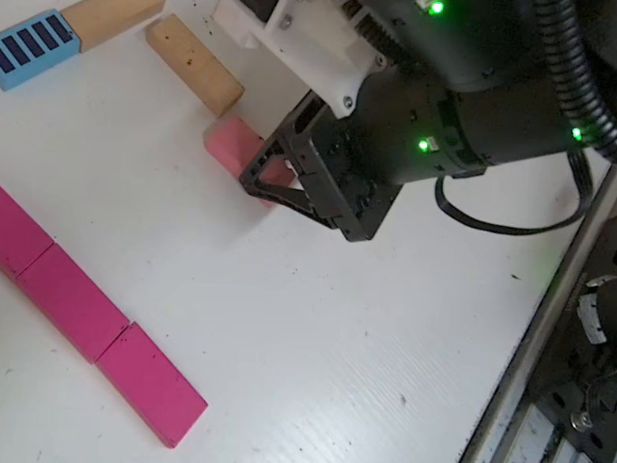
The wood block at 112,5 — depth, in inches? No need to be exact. Roughly 14 inches from the viewpoint.
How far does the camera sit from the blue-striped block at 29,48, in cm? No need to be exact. 30 centimeters, roughly.
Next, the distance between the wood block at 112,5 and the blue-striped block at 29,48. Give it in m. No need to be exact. About 0.07 meters, straight-line.
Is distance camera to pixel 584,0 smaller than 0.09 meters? No.
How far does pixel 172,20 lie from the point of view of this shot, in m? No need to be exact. About 0.36 meters from the camera.
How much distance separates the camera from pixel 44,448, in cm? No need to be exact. It's about 25 centimeters away.
